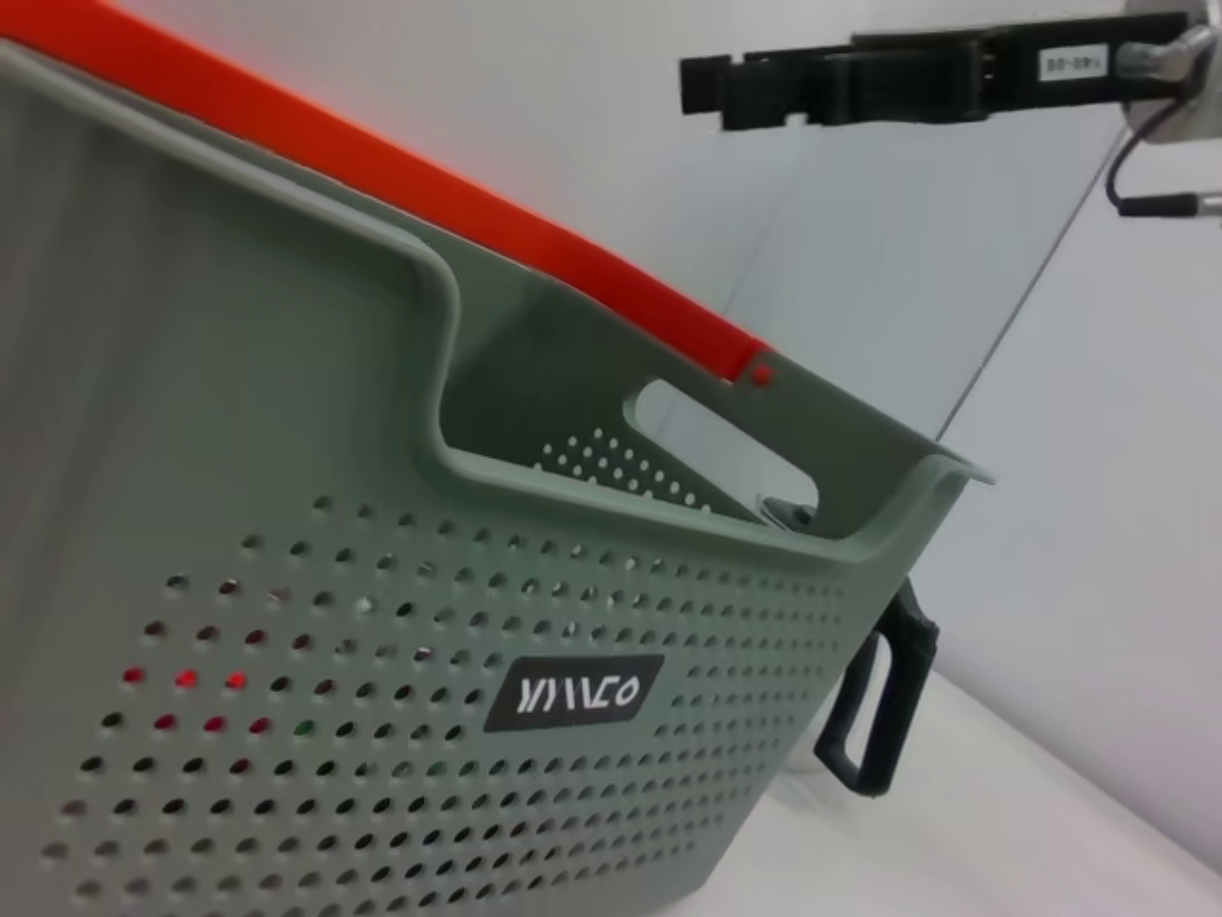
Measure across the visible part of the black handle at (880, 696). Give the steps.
Physical size ≈ 9.6 cm
Edge pixels: (845, 784), (918, 605)
Apparent size = √((918 − 845)² + (784 − 605)²) = 193 px
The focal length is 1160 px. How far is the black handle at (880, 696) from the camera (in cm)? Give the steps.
Depth = focal length × physical size / apparent size = 1160 × 9.6 / 193 = 57.7 cm
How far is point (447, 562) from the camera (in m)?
0.249
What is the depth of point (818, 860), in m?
0.530
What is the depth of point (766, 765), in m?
0.412
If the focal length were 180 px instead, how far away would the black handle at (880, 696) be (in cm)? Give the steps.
Depth = focal length × physical size / apparent size = 180 × 9.6 / 193 = 9.0 cm
